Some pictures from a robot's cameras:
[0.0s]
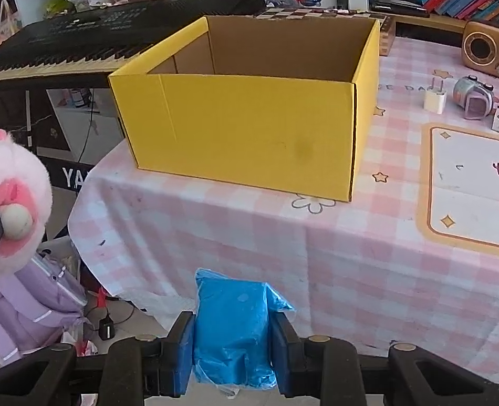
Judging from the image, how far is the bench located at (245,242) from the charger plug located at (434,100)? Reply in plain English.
The bench located at (245,242) and the charger plug located at (434,100) sit about 32 centimeters from each other.

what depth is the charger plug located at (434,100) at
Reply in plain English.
From where the picture was taken, the charger plug located at (434,100) is about 47 centimeters away.

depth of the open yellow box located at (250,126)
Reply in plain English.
Relative to the camera, the open yellow box located at (250,126) sits at a depth of 34 centimeters.

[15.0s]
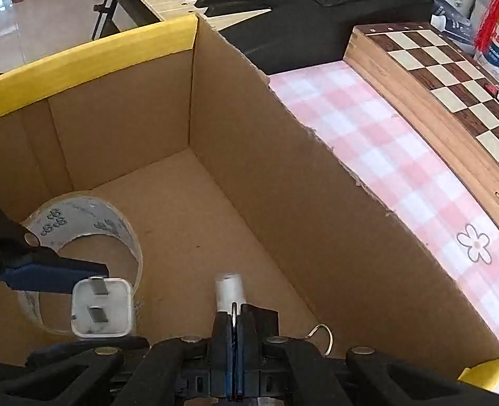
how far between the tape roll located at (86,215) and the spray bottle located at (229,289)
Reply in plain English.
The 3D distance between the tape roll located at (86,215) and the spray bottle located at (229,289) comes to 10 centimeters.

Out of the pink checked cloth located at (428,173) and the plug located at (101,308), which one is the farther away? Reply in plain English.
Comparing the plug located at (101,308) and the pink checked cloth located at (428,173), the more distant object is the pink checked cloth.

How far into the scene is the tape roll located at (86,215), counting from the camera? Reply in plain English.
In this image, the depth of the tape roll located at (86,215) is roughly 23 centimeters.

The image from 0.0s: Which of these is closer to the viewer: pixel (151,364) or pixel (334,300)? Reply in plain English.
In the depth comparison of pixel (151,364) and pixel (334,300), the closer one is pixel (151,364).

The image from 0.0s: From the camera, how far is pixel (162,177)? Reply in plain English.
Pixel (162,177) appears at a camera distance of 42 centimeters.

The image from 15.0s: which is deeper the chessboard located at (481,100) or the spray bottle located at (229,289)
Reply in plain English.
Looking at the chessboard located at (481,100) and the spray bottle located at (229,289), the one further back is the chessboard.

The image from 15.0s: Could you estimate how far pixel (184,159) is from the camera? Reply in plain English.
Looking through the camera, pixel (184,159) is about 30 centimeters away.

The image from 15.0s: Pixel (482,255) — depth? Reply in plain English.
Pixel (482,255) is at a depth of 29 centimeters.

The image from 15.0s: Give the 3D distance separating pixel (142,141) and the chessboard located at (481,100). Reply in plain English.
As the crow flies, pixel (142,141) to the chessboard located at (481,100) is 34 centimeters.

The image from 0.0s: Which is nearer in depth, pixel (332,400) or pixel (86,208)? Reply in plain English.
Pixel (332,400) and pixel (86,208) differ in depth, and the closer of them is pixel (332,400).

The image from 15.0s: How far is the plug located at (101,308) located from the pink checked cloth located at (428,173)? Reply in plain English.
The Euclidean distance from the plug located at (101,308) to the pink checked cloth located at (428,173) measures 30 centimeters.

